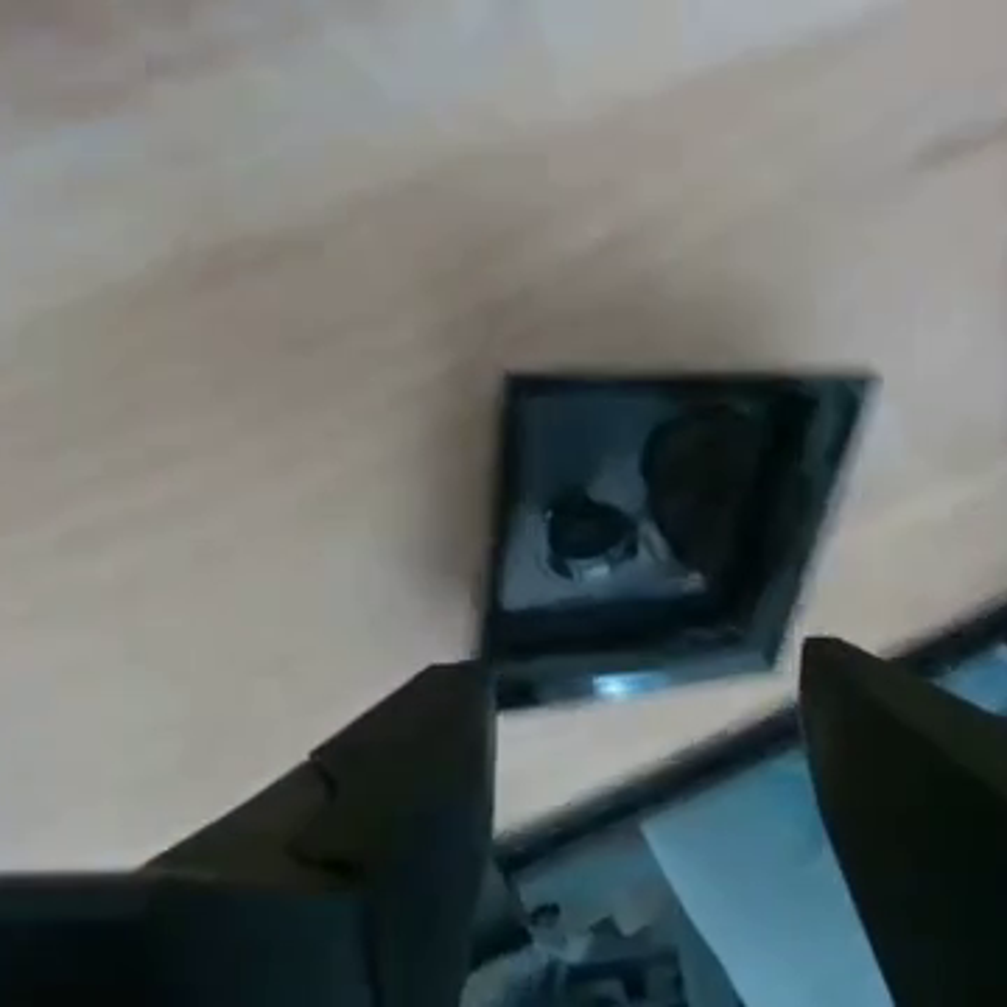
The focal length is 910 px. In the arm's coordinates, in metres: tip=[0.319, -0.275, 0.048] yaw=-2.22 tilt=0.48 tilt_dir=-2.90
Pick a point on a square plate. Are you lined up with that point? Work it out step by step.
Square plate: pixel (675, 527)
Where the gripper would land: (519, 485)
Error right in the picture ~ 0.026 m
Error up in the picture ~ -0.013 m
Picture right, in the arm's axes = (cos(yaw), sin(yaw)) = (cos(-2.22), sin(-2.22)) = (-0.605, -0.797)
Picture up, in the arm's axes = (-sin(yaw), cos(yaw)) = (0.797, -0.605)
Move = error right * picture right + error up * picture up = 0.026 * (-0.605, -0.797) + (-0.013) * (0.797, -0.605) = (-0.026, -0.013) m
Target = tip + move = (0.319, -0.275) + (-0.026, -0.013) = (0.293, -0.288) m
Distance to move = sqrt((-0.026)**2 + (-0.013)**2) = 0.029 m
Lined up (within 0.02 m)? 0.029 >= 0.02, so no
